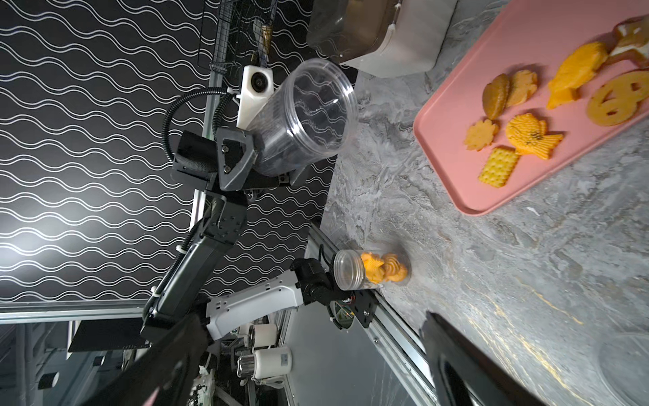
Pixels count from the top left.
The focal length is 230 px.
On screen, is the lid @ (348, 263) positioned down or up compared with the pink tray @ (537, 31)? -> Down.
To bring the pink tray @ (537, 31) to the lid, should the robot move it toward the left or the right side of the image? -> Left.
